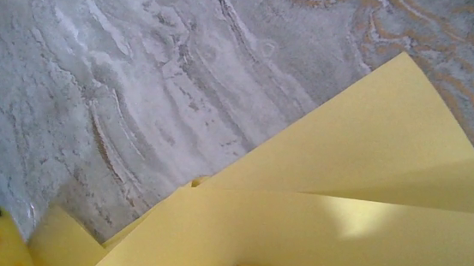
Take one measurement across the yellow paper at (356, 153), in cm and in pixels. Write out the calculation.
True size ≈ 3.0 cm
Endpoints: (352, 197), (364, 77)
Apparent size = √((364 − 352)² + (197 − 77)²) = 121 px
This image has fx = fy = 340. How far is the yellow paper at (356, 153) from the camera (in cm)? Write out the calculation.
Depth = focal length × true size ÷ apparent size = 340 × 3.0 ÷ 121 = 8.4 cm
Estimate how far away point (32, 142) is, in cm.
11.6
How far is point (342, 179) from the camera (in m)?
0.08
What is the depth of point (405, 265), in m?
0.07
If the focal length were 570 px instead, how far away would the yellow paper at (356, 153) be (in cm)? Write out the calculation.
Depth = focal length × true size ÷ apparent size = 570 × 3.0 ÷ 121 = 14.1 cm
